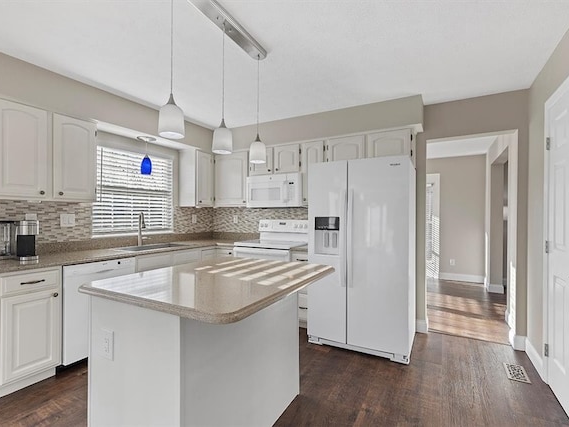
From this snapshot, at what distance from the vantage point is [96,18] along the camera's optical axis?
1.97 meters

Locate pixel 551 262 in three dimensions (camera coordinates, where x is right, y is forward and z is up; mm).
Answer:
(1924, 2364, -354)

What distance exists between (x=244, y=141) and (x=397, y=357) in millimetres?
3216

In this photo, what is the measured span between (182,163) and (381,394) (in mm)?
3619

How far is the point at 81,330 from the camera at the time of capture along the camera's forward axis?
2573 mm

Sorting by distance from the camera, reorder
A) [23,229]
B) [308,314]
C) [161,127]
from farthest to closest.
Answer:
1. [308,314]
2. [23,229]
3. [161,127]

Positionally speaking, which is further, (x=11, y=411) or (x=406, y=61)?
(x=406, y=61)

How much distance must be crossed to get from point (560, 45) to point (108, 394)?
11.6 feet

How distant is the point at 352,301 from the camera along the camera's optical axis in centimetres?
300

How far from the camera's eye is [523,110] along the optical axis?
3167 millimetres

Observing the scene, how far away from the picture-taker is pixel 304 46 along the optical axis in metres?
2.35

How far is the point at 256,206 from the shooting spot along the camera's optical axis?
423 cm

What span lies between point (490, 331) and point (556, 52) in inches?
109

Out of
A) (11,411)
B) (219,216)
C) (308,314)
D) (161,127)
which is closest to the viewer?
(161,127)

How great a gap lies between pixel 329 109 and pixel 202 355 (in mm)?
3165

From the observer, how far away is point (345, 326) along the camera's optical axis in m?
3.03

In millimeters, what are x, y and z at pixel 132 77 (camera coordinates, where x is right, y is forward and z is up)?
(-1359, 2793, 1213)

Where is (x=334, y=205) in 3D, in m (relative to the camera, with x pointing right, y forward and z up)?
(0.48, 3.12, 0.08)

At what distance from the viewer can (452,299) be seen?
4858 millimetres

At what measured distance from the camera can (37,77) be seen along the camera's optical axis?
2.56 meters

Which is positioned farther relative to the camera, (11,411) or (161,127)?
(11,411)

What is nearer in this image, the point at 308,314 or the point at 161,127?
the point at 161,127

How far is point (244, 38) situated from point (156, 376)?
6.83ft
